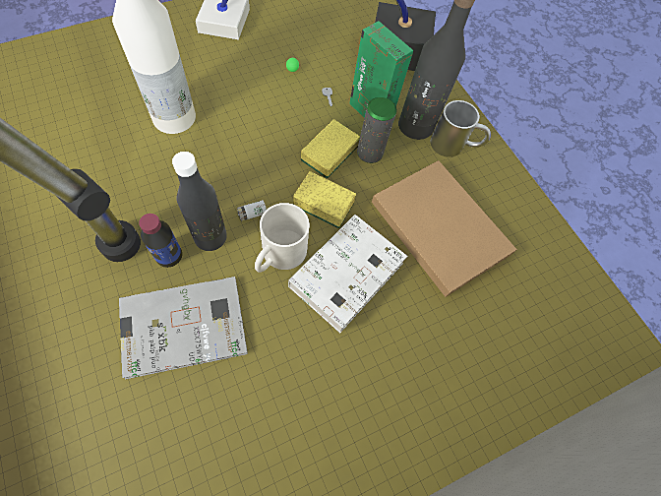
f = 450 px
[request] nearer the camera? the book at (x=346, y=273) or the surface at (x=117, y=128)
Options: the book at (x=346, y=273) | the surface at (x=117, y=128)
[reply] the book at (x=346, y=273)
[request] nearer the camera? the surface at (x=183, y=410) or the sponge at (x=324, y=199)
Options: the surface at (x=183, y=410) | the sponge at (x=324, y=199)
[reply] the surface at (x=183, y=410)
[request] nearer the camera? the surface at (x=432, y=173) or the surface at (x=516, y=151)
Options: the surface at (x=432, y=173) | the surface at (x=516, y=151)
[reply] the surface at (x=432, y=173)
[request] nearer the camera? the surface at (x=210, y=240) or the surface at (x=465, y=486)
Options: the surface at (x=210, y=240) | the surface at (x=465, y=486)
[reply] the surface at (x=465, y=486)
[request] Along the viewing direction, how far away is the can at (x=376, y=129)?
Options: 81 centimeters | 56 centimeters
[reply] 81 centimeters
